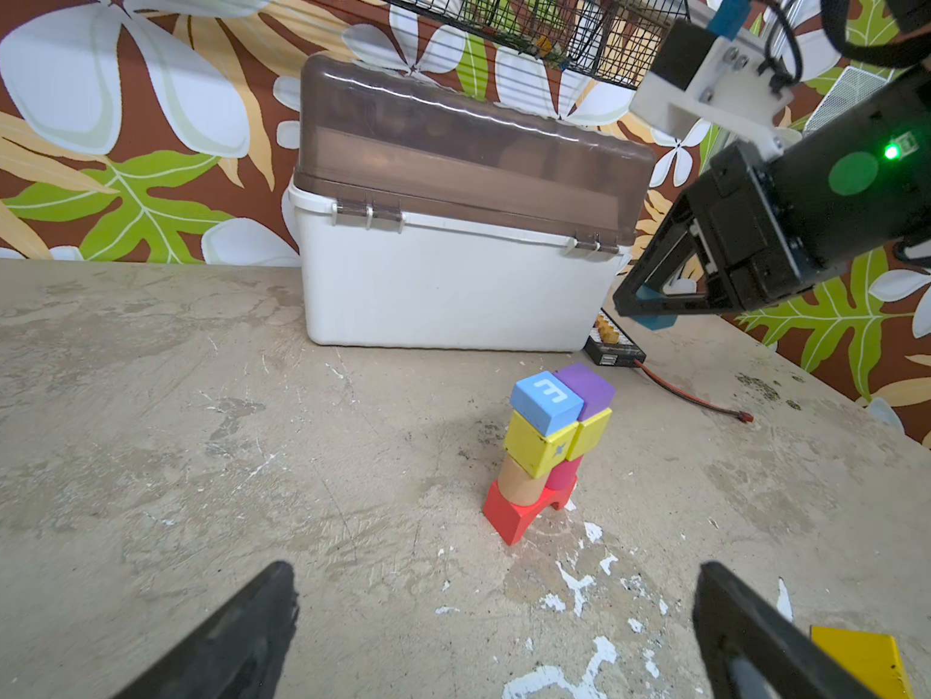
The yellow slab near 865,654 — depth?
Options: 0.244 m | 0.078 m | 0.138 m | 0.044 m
0.244 m
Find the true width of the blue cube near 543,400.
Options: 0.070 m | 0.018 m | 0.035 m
0.035 m
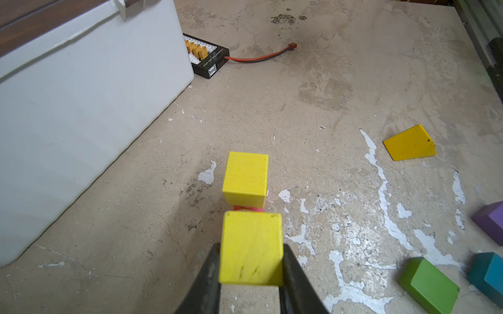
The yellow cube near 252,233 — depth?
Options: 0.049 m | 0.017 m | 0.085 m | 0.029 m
0.085 m
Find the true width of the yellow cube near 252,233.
0.029 m
